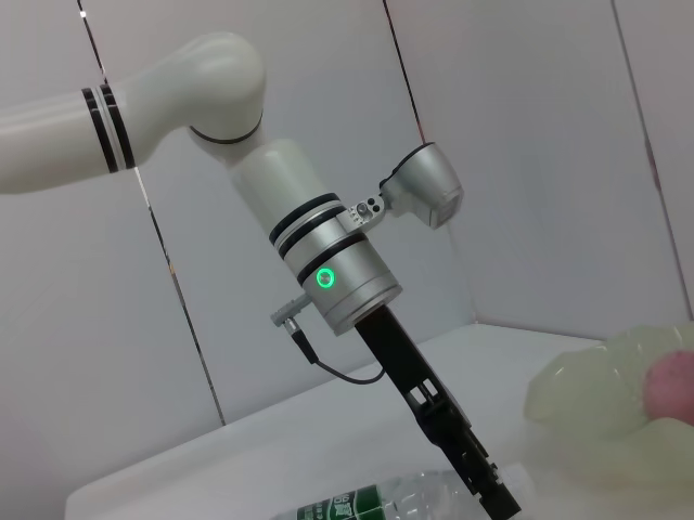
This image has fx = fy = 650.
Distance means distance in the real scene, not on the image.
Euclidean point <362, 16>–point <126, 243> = 45 centimetres.
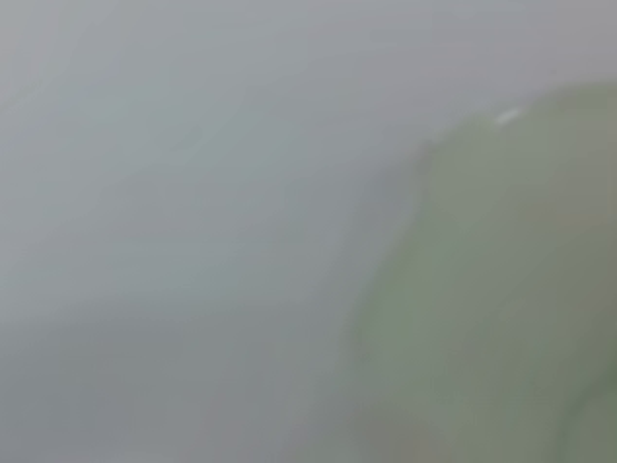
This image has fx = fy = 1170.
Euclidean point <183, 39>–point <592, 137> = 15 centimetres.
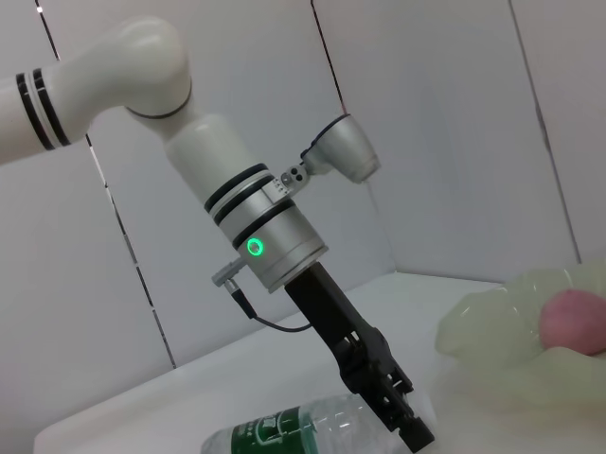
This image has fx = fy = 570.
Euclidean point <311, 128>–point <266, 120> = 8 centimetres.
